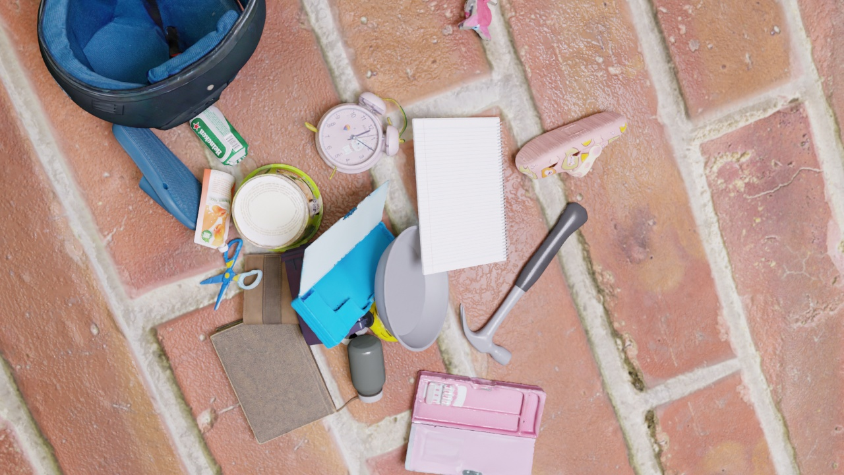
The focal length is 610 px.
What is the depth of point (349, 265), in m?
0.896
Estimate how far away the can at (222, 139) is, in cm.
97.7
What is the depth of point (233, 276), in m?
0.997
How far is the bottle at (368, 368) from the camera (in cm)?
103.5
